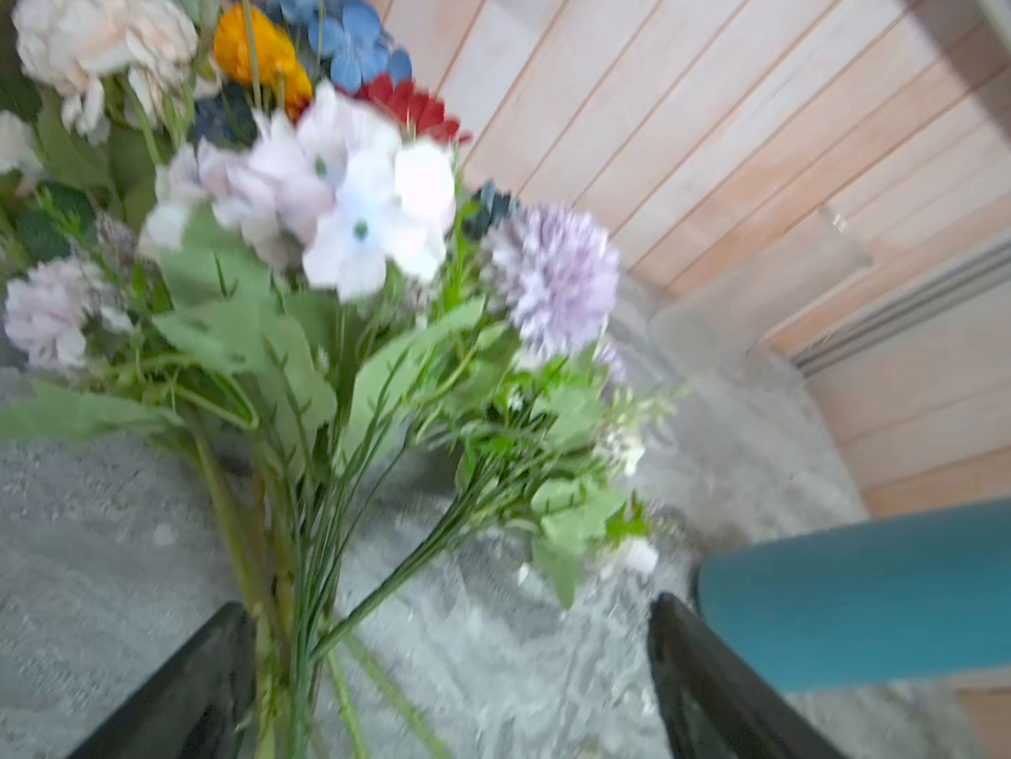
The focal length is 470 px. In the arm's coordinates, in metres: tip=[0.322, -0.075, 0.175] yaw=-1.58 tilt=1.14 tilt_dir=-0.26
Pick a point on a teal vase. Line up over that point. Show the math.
Teal vase: pixel (913, 596)
Going straight down, the gripper lands at: (292, 666)
Error right in the image ≈ 0.344 m
Error up in the image ≈ 0.034 m
Image right, in the arm's axes = (cos(yaw), sin(yaw)) = (cos(-1.58), sin(-1.58)) = (-0.009, -1.000)
Image up, in the arm's axes = (-sin(yaw), cos(yaw)) = (1.000, -0.009)
Move = error right × image right + error up × image up = 0.344 × (-0.009, -1.000) + 0.034 × (1.000, -0.009) = (0.031, -0.344) m
New position = tip + move = (0.322, -0.075) + (0.031, -0.344) = (0.353, -0.419) m
Distance to move = √(0.031² + (-0.344)²) = 0.345 m
Lined up already (within 0.02 m)? 0.345 ≥ 0.02, so no
